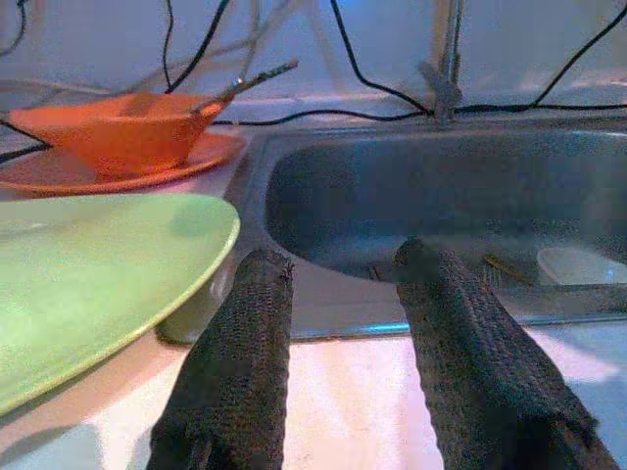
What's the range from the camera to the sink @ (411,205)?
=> 54.0cm
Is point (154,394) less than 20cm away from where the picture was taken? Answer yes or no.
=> Yes
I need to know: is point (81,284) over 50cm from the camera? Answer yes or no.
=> No
